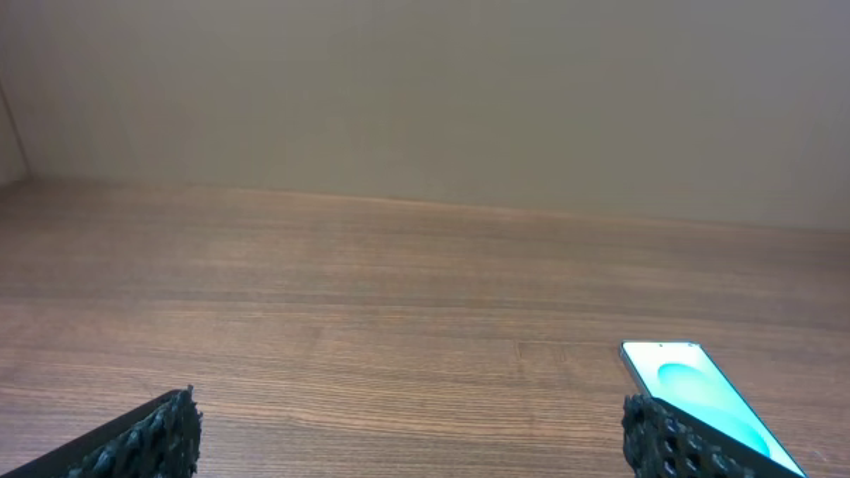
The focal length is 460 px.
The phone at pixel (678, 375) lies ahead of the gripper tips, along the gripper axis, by 20.2 centimeters.
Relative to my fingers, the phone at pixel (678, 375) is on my right.
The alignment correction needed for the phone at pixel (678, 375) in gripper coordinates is 19.8 centimeters right and 16.4 centimeters down.
